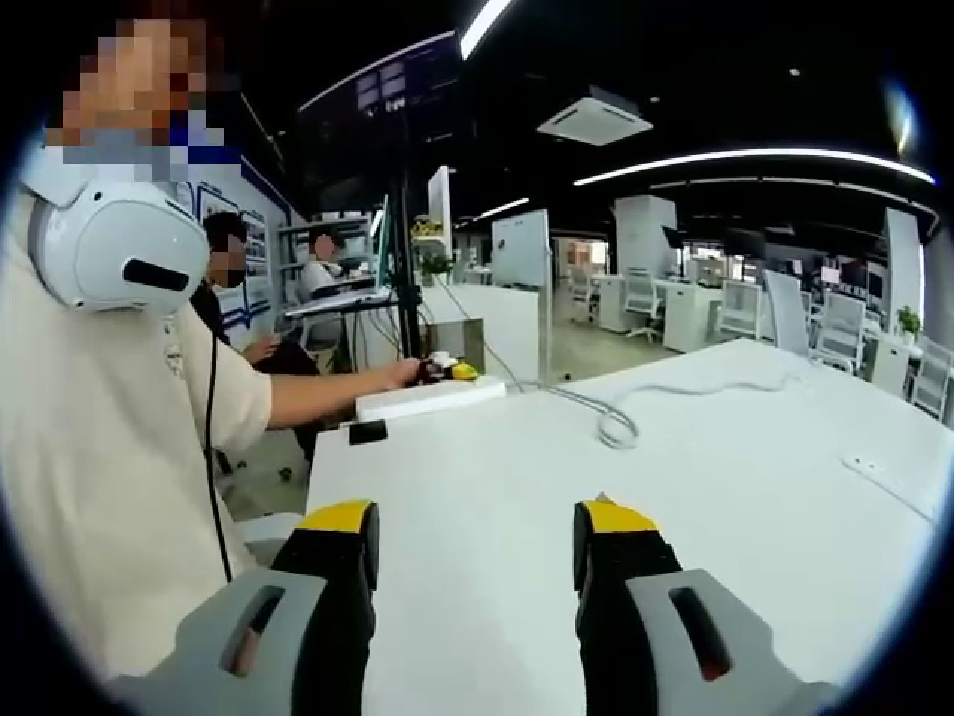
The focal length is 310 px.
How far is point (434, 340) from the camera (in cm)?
200.4
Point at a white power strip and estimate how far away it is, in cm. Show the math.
Position in the image: (452, 394)
Opposite edges: (357, 411), (503, 384)
Span in the image = √((503 − 357)² + (411 − 384)²) = 148 px
True span ≈ 21.9 cm
Depth = focal length × true span / span in the image = 310 × 21.9 / 148 = 45.9 cm
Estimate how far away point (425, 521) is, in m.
0.230
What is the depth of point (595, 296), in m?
4.450
